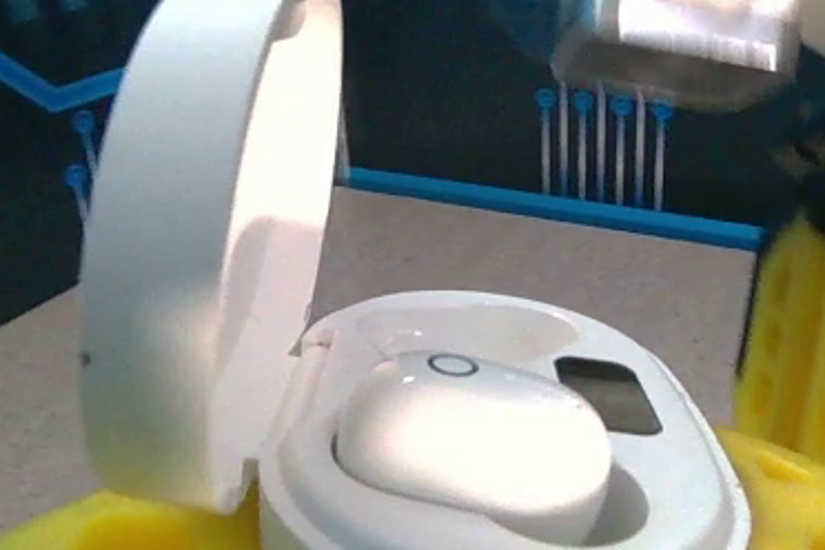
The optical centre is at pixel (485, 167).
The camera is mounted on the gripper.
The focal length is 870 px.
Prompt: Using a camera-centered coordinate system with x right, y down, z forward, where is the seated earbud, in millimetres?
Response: [1, 22, 70]

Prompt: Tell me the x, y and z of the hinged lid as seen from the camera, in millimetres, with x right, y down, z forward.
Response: [-19, 2, 59]

